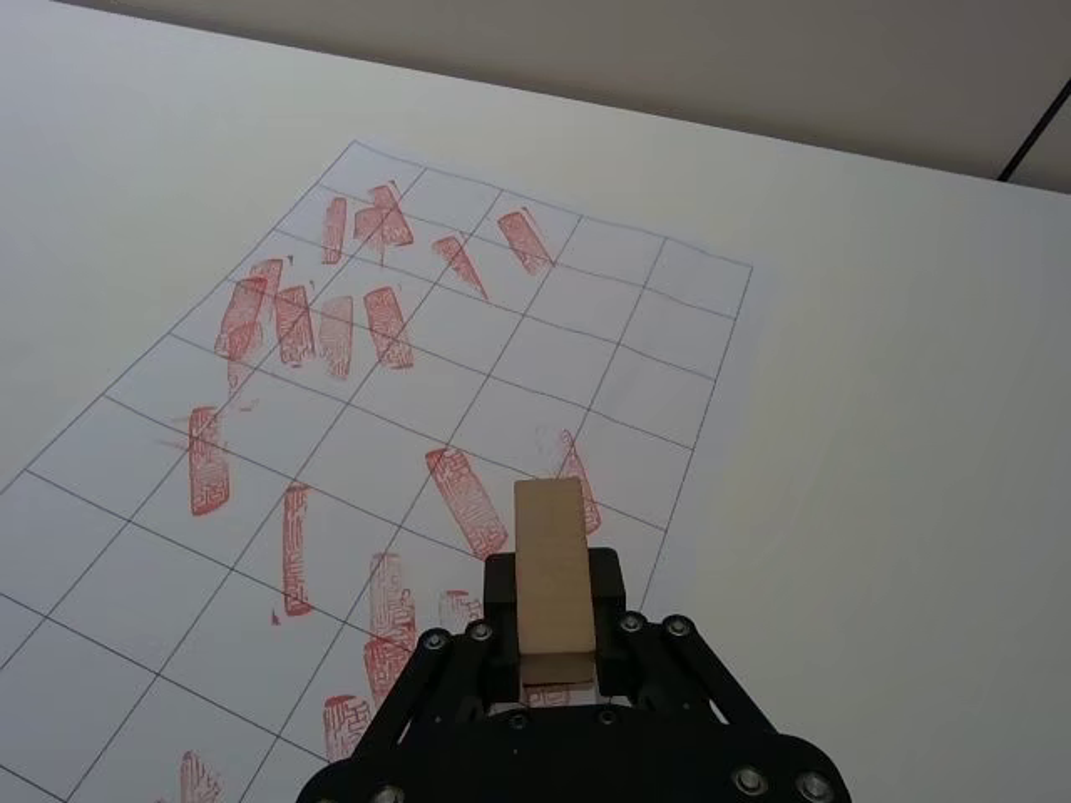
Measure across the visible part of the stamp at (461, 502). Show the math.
True size ≈ 1.4 cm
Endpoints: (449, 509), (484, 490)
Apparent size = √((484 − 449)² + (509 − 490)²) = 40 px
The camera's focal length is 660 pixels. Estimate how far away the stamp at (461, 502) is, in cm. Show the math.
Depth = focal length × true size ÷ apparent size = 660 × 1.4 ÷ 40 = 23.1 cm
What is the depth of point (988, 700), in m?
0.204
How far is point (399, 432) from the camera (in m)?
0.240
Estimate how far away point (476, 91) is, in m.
0.344
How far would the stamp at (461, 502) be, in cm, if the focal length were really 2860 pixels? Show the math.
Depth = focal length × true size ÷ apparent size = 2860 × 1.4 ÷ 40 = 100.1 cm
